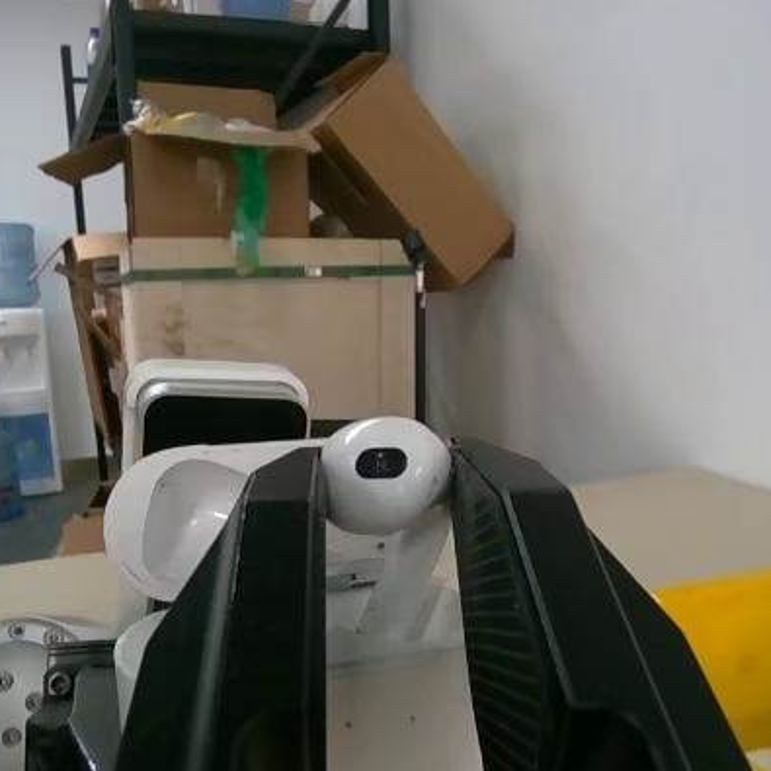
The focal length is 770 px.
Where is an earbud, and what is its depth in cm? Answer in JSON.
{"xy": [385, 463], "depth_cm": 9.5}
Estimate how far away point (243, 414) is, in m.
0.20
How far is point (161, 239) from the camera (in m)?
0.96
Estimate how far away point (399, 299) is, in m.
1.04
